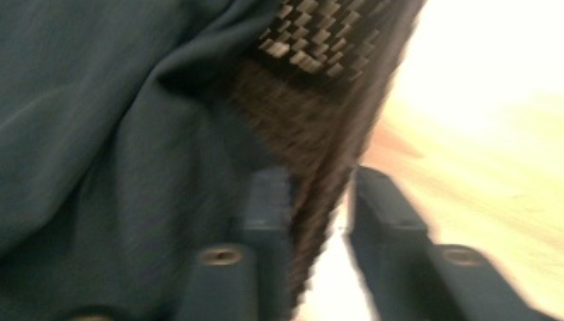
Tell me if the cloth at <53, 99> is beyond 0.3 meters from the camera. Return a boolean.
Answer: False
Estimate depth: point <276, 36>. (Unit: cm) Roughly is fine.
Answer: Depth: 24 centimeters.
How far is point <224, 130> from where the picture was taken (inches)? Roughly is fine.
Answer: Its depth is about 9 inches.
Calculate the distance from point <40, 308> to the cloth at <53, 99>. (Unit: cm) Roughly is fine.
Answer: Estimated: 11 centimeters.
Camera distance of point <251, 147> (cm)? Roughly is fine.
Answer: The depth is 23 centimeters.
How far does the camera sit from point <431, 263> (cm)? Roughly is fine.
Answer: I'd estimate 7 centimeters.
